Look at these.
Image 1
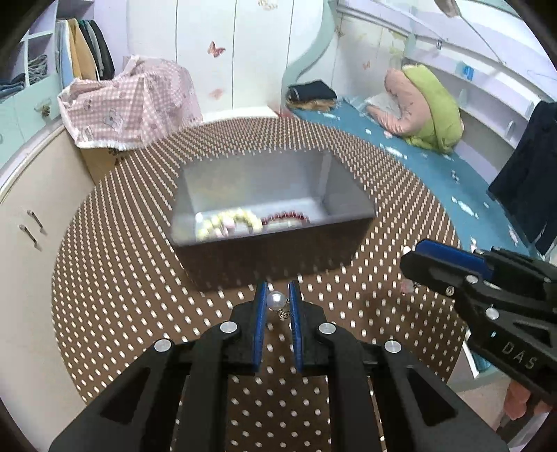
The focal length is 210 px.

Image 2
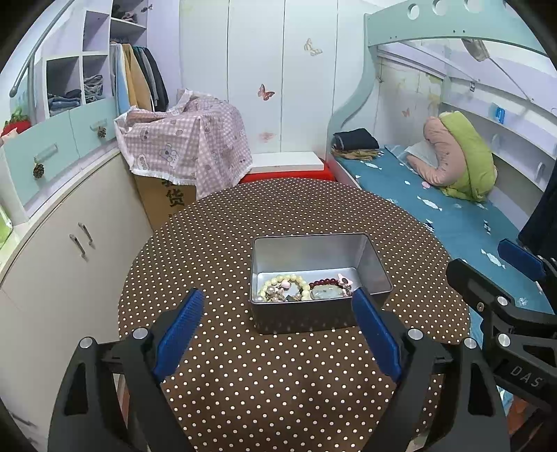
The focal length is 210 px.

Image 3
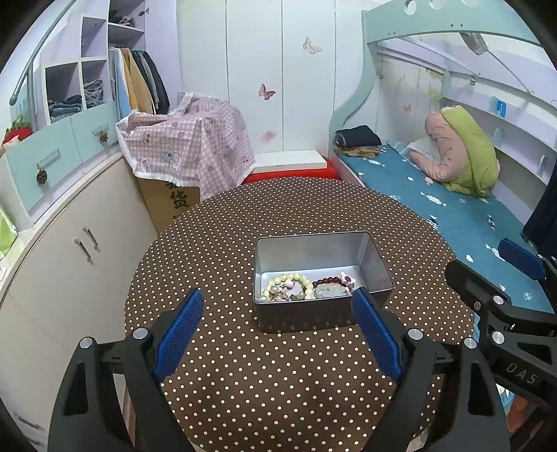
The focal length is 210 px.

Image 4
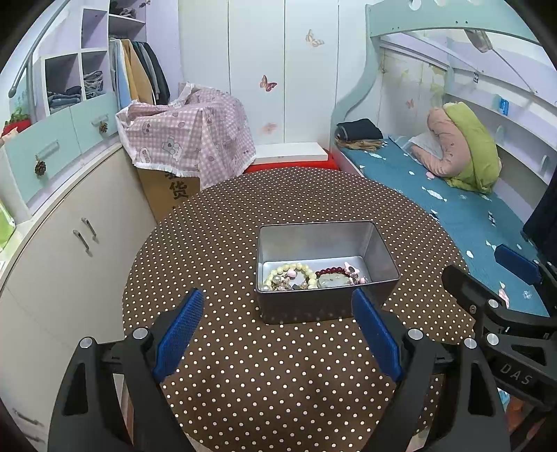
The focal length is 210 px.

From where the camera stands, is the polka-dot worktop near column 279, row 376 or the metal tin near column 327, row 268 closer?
the polka-dot worktop
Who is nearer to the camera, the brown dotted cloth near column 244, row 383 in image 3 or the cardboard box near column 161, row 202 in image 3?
the brown dotted cloth
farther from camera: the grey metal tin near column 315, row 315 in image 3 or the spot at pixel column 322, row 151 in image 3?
the spot at pixel column 322, row 151 in image 3
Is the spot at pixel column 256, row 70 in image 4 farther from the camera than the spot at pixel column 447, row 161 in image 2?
yes
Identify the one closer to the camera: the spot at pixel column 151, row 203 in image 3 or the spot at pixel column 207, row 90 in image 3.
the spot at pixel column 151, row 203 in image 3
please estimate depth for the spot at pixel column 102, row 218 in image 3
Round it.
0.68 m
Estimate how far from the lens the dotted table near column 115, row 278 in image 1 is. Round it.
0.17 m
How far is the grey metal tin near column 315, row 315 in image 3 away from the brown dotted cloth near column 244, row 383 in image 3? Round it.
0.11 m
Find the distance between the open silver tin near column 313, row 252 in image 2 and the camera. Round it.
0.28 m
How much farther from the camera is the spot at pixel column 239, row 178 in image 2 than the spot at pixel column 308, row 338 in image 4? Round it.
1.13 m
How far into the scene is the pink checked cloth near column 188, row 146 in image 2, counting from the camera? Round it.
0.83 m
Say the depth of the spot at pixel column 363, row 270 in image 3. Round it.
0.28 m
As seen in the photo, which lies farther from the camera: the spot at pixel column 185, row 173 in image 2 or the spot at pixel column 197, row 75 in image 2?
the spot at pixel column 197, row 75 in image 2
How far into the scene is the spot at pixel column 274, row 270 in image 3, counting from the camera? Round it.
0.30 m
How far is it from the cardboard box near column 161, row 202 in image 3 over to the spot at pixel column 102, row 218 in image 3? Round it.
0.40 m
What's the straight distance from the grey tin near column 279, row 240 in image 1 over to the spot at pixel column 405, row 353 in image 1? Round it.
0.10 m
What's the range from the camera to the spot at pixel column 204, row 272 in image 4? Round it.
0.29 m
